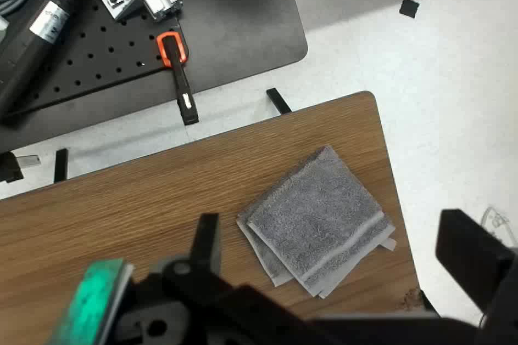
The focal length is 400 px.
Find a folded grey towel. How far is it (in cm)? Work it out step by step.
Pixel: (318, 219)
Endpoints: (263, 270), (367, 189)
Span in pixels = sqrt((367 - 263)^2 + (270 - 189)^2) = 132 px
Real span: about 20.3 cm
Distance from the camera = focal length * real span / span in pixels = 400 * 20.3 / 132 = 61.5 cm
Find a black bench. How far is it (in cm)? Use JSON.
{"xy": [246, 49], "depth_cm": 53.8}
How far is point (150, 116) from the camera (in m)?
1.24
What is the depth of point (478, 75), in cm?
132.1
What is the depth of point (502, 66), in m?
1.33
